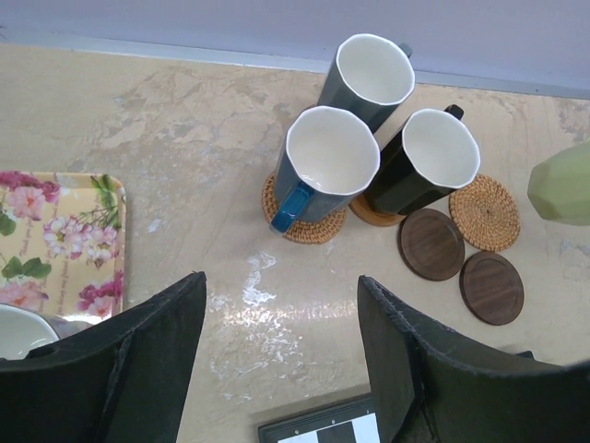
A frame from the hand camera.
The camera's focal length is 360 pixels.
Measured against the woven coaster @ column 484, row 211, does the light blue cup @ column 328, row 161 sit left or right in the frame?
Left.
For the black cup @ column 430, row 159 to reach the location of the light blue cup @ column 328, row 161, what distances along the camera's left/right, up/down and forward/back are needed?
Left: 10.5 cm, down: 1.0 cm and back: 4.3 cm.
The woven coaster @ column 484, row 211 stays put while the light blue cup @ column 328, row 161 is moved to it. Is that move closer to the camera or farther from the camera?
Farther.
